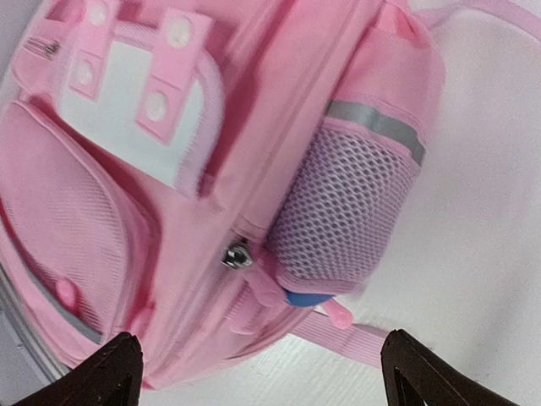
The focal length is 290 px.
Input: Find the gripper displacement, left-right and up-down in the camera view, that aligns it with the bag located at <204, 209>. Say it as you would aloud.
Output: left: twenty-eight millimetres; up: thirty millimetres
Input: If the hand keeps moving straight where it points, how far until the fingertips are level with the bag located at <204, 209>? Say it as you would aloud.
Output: forty-nine millimetres
